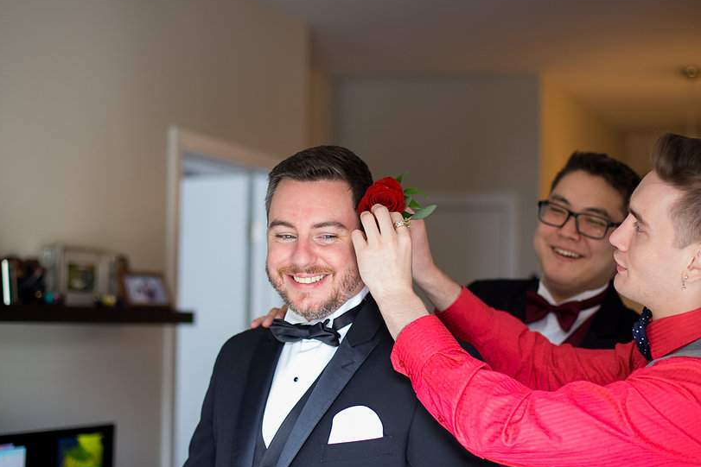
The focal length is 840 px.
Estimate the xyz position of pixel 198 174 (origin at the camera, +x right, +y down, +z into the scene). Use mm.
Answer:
(-1056, -408, 5885)

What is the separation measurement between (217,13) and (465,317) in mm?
3504

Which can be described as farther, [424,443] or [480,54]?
[480,54]

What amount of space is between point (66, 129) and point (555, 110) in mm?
4750

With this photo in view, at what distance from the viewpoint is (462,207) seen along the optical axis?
719 cm

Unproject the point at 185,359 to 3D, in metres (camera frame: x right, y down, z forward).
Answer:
(-1.18, 0.90, 6.06)

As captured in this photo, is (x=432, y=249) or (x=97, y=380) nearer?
(x=97, y=380)

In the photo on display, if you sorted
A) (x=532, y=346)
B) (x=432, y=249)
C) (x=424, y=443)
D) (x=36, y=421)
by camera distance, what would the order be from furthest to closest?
(x=432, y=249) > (x=36, y=421) > (x=532, y=346) > (x=424, y=443)

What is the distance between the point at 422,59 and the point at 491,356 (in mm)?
4931

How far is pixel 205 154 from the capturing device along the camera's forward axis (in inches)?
193

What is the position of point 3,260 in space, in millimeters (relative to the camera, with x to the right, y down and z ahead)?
(-1397, 108, 3435)

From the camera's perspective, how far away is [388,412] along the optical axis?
1760mm

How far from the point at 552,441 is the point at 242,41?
4.32 metres

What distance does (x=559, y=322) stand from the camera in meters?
2.56

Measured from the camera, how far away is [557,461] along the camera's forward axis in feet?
4.59

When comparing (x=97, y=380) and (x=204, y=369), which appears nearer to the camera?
(x=97, y=380)

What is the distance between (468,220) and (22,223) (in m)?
4.27

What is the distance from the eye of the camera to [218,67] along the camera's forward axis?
5.05m

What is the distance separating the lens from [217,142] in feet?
16.4

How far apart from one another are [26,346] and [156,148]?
132cm

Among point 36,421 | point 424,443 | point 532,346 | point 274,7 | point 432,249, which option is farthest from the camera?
point 432,249

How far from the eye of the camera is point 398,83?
7.39 m

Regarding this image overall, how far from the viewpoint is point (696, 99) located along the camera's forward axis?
8.03m
